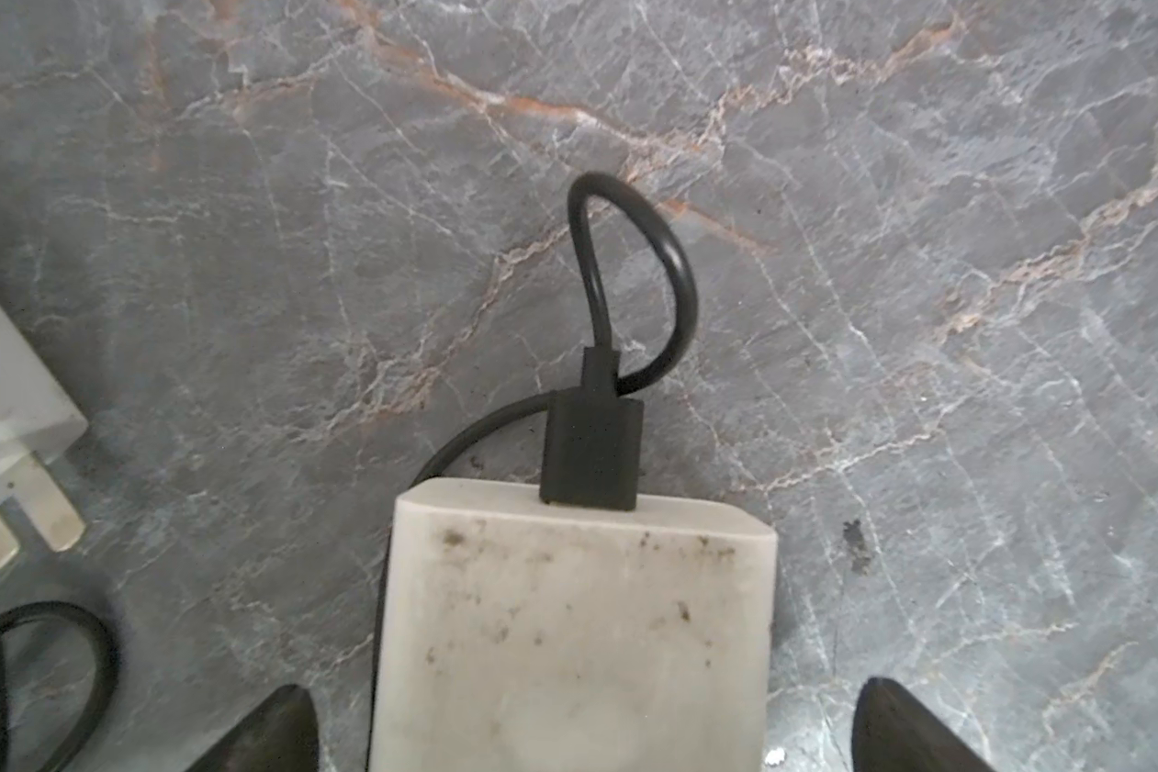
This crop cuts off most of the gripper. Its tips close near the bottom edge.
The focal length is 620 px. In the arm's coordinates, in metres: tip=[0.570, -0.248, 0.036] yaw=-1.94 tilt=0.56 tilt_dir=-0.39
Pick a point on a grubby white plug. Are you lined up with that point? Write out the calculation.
Grubby white plug: pixel (567, 611)
Spot straight below the gripper: (584, 725)
Gap right in the image: about -0.002 m
Gap up in the image: about 0.020 m
Image right, in the arm's axes = (cos(yaw), sin(yaw)) = (cos(-1.94), sin(-1.94)) = (-0.361, -0.933)
Image up, in the arm's axes = (-sin(yaw), cos(yaw)) = (0.933, -0.361)
Move = gap right * image right + gap up * image up = -0.002 * (-0.361, -0.933) + 0.020 * (0.933, -0.361) = (0.019, -0.005) m
Goal = tip + move = (0.570, -0.248) + (0.019, -0.005) = (0.589, -0.253) m
Length of the move = sqrt(0.019^2 + (-0.005)^2) = 0.01965 m
Lined up (within 0.02 m)? 0.01965 < 0.02, so yes
